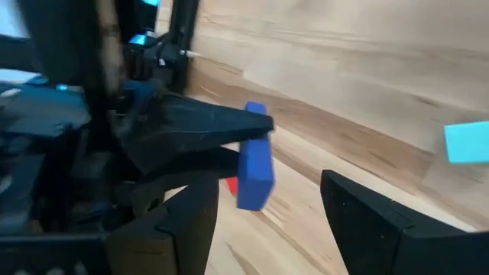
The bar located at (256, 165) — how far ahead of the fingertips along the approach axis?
I'd say 1.7 centimeters.
